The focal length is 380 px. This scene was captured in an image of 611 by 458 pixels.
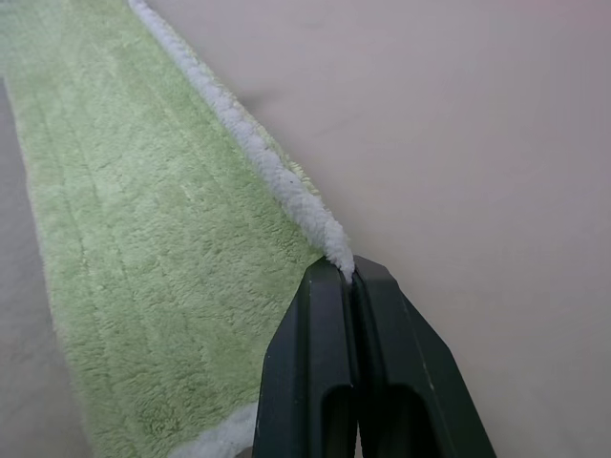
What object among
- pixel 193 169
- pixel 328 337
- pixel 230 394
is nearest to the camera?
pixel 328 337

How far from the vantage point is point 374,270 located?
7.9cm

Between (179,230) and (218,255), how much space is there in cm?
1.8

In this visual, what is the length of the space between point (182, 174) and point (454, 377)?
0.348 feet

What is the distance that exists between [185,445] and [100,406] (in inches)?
1.10

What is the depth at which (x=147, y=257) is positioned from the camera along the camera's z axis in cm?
12.0

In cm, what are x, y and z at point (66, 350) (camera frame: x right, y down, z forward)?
(-6.8, 3.6, 10.9)

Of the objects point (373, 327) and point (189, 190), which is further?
point (189, 190)

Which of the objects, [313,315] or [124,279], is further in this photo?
[124,279]

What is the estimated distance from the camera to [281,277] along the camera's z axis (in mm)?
105

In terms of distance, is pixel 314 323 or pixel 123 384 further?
pixel 123 384

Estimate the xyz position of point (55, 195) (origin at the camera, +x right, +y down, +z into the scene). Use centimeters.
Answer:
(-9.3, -1.3, 14.2)

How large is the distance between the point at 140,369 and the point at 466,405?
0.083 metres

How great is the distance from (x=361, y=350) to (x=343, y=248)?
0.026m

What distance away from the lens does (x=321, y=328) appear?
6.4 cm

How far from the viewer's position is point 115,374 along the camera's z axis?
102mm

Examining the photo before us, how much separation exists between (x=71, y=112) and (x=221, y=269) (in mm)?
118

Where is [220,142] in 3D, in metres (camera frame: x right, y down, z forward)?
(-0.028, -0.030, 0.131)

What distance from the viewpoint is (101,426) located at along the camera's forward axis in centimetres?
9.6

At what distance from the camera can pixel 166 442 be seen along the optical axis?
3.57 inches

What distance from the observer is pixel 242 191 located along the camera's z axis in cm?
11.9

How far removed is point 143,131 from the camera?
0.149 metres

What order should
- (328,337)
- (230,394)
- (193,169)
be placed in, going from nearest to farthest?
1. (328,337)
2. (230,394)
3. (193,169)
